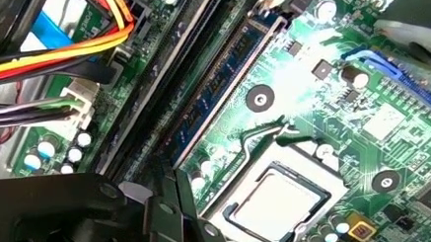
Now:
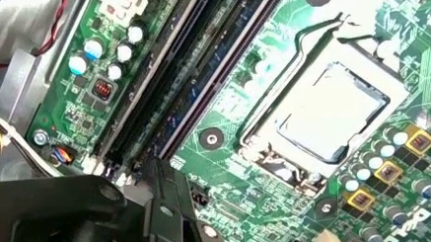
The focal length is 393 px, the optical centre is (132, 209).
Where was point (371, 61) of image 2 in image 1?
[311, 161]
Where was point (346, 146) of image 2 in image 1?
[293, 233]
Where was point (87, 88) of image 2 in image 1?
hidden
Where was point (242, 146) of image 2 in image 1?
hidden
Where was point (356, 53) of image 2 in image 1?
[296, 154]
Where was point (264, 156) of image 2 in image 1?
hidden
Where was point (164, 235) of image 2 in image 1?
on the gripper
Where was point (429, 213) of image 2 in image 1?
out of view
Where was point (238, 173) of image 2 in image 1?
out of view
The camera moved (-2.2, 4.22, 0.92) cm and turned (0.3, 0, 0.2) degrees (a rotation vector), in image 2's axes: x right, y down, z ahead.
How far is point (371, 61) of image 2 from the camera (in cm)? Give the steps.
Match in image 1: (311, 161)
Lens distortion: small
Without the rotation = (311, 161) rotated by (-0.3, 0, -0.2) degrees = (311, 162)
Disparity in y = 162 − 61 = 101 px
Pixels from centre = 162 − 209 = -47 px
Depth = (focal length × move down − pixels from centre × move ahead) ÷ disparity = (393 × 4.22 − (-47) × 0.92) ÷ 101 = (1658.46 − (-43.24)) ÷ 101 = 1701.7 ÷ 101 = 16.8 cm
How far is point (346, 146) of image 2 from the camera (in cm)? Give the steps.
Match in image 1: (293, 233)
Lens distortion: small
Without the rotation = (293, 233) rotated by (-0.3, 0, -0.2) degrees = (293, 235)
Disparity in y = 235 − 146 = 89 px
Pixels from centre = 235 − 209 = 26 px
Depth = (focal length × move down − pixels from centre × move ahead) ÷ disparity = (393 × 4.22 − 26 × 0.92) ÷ 89 = (1658.46 − 23.92) ÷ 89 = 1634.54 ÷ 89 = 18.4 cm
